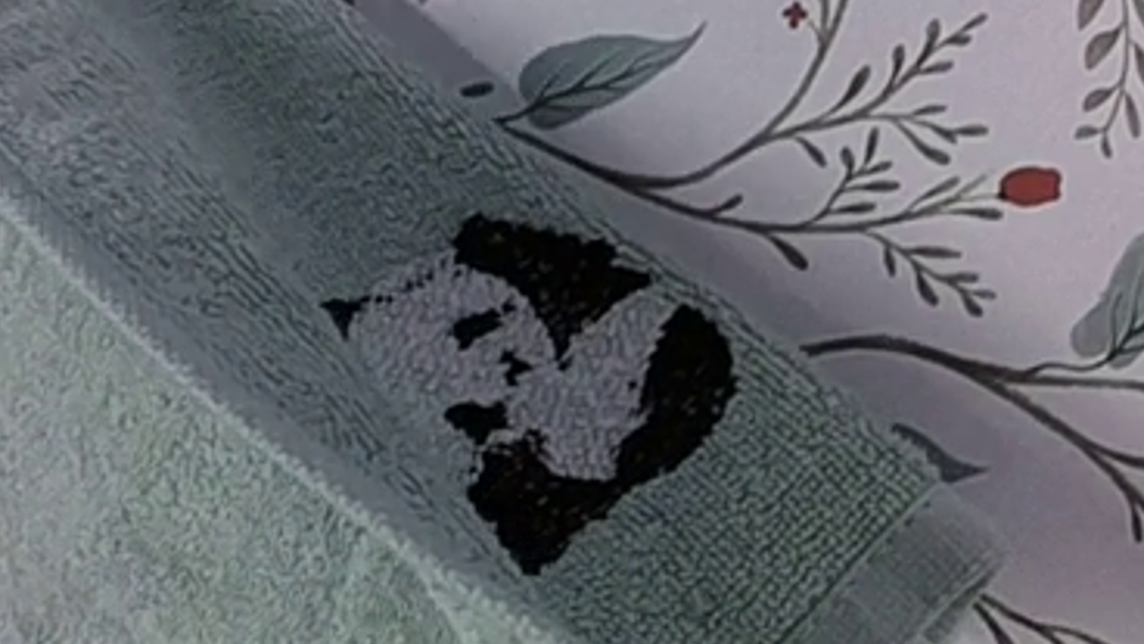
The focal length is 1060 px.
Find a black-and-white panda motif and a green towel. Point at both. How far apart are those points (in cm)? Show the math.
Black-and-white panda motif: pixel (579, 384), depth ≈ 15.9 cm
Green towel: pixel (371, 496), depth ≈ 14.8 cm
Offset across the image ≈ 3.4 cm
Depth offset = 15.9 - 14.8 = 1.1 cm
Straight-line distance = sqrt(offset across the image^2 + depth offset^2) = sqrt(3.4^2 + 1.1^2) = 3.6 cm
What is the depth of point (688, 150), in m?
0.172
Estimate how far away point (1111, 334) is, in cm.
15.5
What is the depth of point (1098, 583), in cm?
15.0
